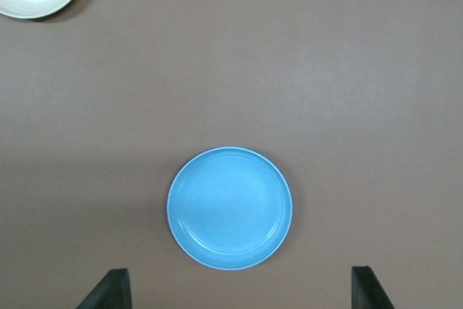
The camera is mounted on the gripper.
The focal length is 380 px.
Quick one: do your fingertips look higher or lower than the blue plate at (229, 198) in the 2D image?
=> Lower.
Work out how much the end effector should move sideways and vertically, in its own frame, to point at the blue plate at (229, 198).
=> Left: 46 millimetres; down: 92 millimetres.
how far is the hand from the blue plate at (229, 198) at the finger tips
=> About 449 millimetres.
